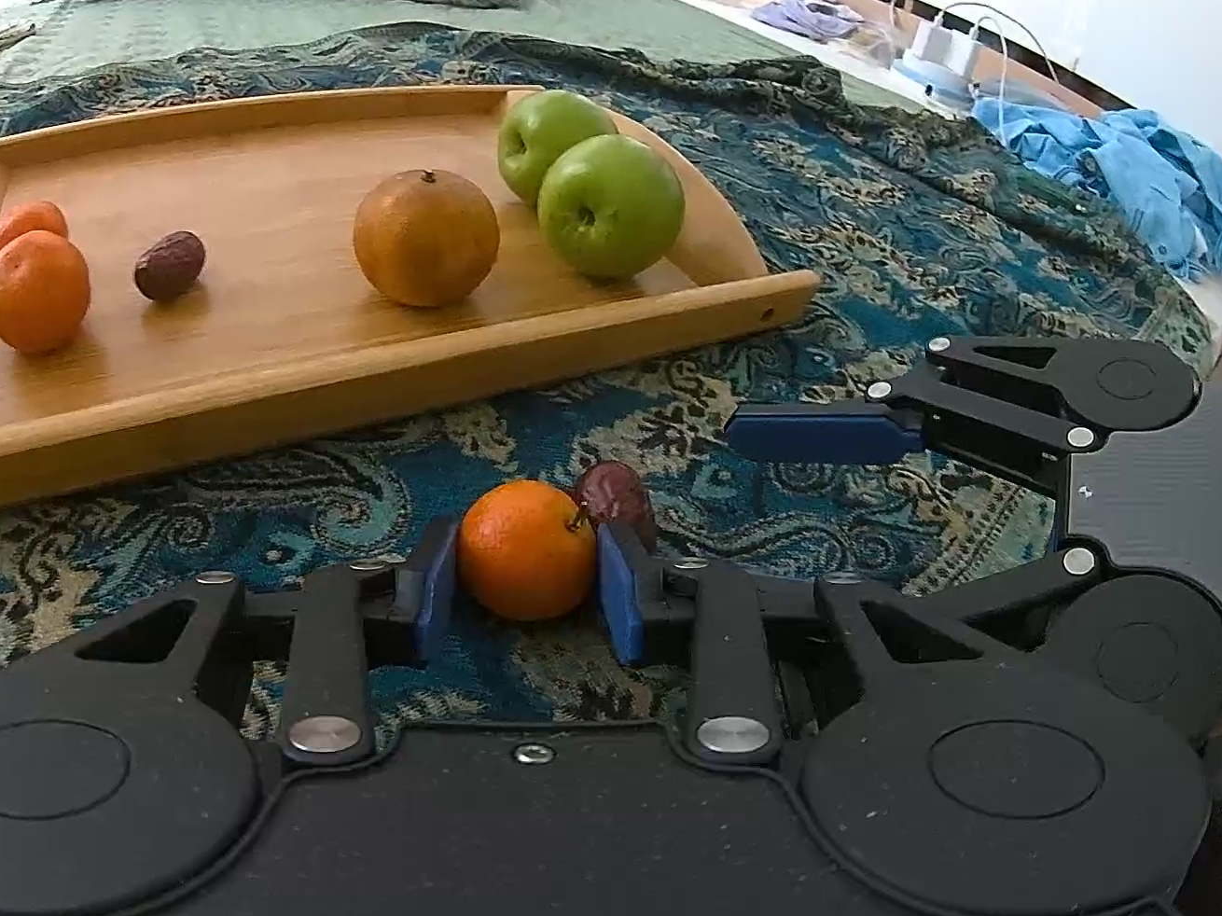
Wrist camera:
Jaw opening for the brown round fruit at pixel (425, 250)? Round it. 5 cm
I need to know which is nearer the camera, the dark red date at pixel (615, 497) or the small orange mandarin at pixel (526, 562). The small orange mandarin
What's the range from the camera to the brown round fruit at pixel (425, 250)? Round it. 22 cm
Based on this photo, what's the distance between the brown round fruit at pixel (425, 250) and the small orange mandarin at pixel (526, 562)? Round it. 12 cm
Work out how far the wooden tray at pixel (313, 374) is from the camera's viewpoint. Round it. 18 cm
